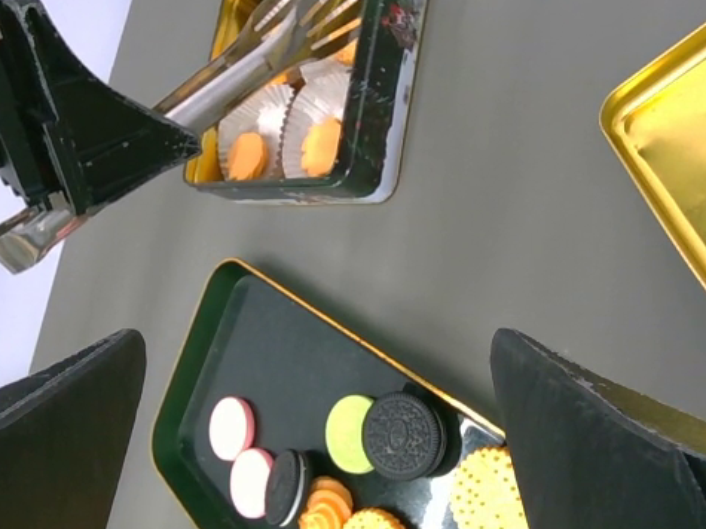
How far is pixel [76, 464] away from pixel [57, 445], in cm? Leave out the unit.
1.0
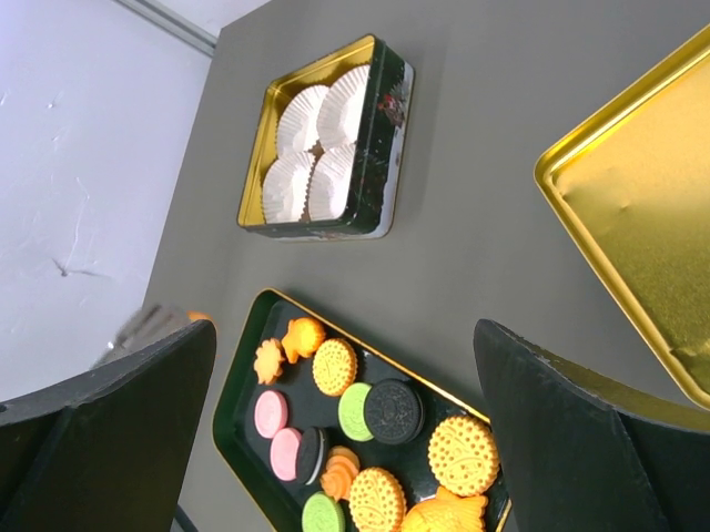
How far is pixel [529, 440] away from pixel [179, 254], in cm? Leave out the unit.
67.0
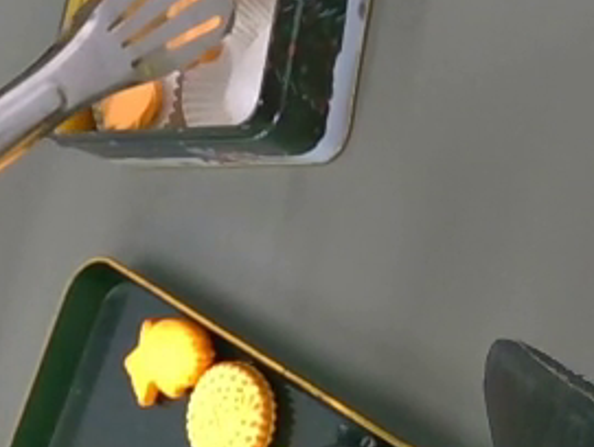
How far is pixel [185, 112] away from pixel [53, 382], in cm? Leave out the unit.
16.6
